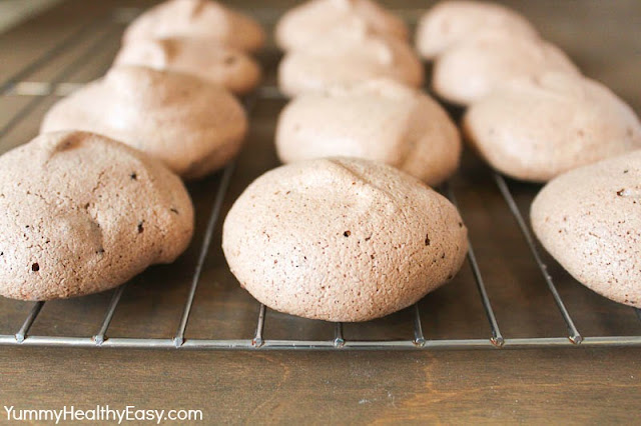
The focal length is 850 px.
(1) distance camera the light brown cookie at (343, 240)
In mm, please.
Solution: 199 millimeters
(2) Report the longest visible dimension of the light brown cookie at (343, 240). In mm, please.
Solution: 58 millimeters
